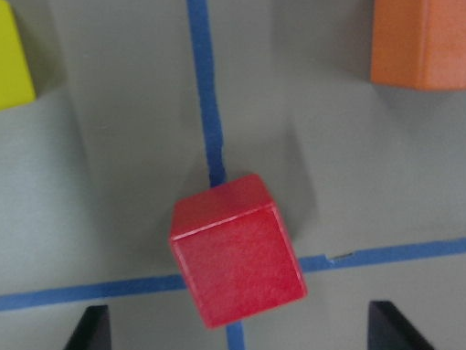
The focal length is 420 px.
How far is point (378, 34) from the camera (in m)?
0.200
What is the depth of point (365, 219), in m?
0.232
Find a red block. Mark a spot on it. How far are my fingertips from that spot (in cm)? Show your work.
Where the fingertips would meet: pixel (235, 312), depth ≈ 16.0 cm
Red block: pixel (229, 240), depth ≈ 18.8 cm
Ahead = object depth − fingertip depth = 18.8 − 16.0 = 2.8 cm
Right of the fingertips ≈ 0.0 cm
Down from the fingertips ≈ -2.2 cm
Distance = √(ahead² + right² + down²) = √(2.8² + 0.0² + (-2.2)²) = 3.6 cm
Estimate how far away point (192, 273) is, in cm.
19.1
